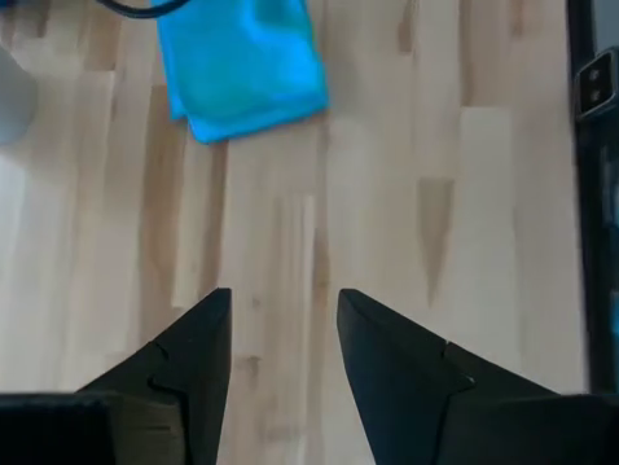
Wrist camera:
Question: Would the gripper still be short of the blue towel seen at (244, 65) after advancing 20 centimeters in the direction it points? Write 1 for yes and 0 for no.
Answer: 1

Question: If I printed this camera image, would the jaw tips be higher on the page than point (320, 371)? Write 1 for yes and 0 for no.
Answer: 1.

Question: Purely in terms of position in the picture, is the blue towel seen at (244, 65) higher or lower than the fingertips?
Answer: The blue towel seen at (244, 65) is higher in the picture.

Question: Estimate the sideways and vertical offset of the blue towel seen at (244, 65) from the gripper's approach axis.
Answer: You'd move 0.8 inches to the left and 2.9 inches up.

